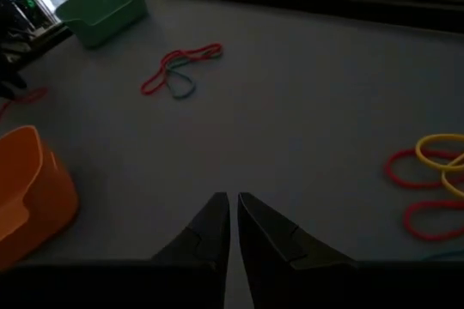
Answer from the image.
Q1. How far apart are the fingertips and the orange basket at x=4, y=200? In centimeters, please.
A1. Around 28.8 centimeters to the orange basket at x=4, y=200.

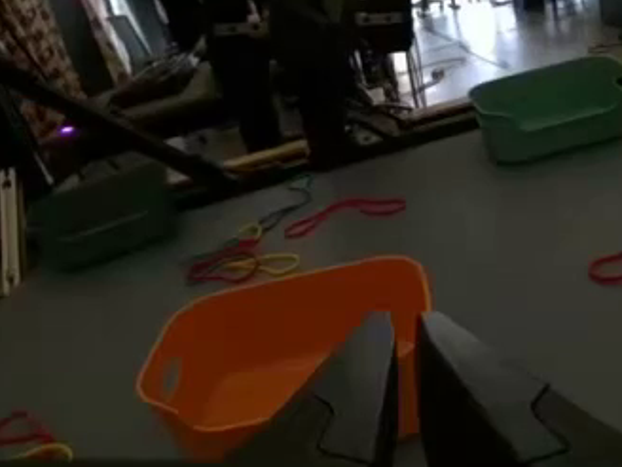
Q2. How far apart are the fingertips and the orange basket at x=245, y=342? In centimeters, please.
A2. Around 29.9 centimeters to the orange basket at x=245, y=342.

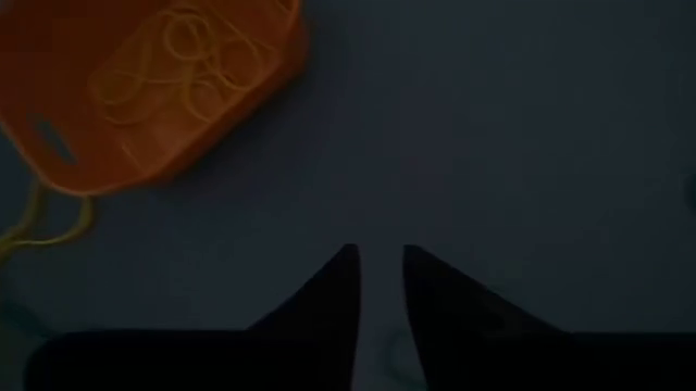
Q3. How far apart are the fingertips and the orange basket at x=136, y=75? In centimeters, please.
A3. Around 20.3 centimeters to the orange basket at x=136, y=75.

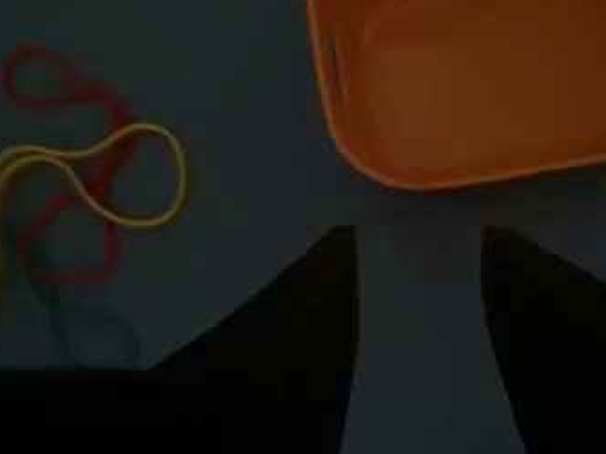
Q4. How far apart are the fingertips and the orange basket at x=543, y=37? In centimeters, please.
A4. Around 16.6 centimeters to the orange basket at x=543, y=37.

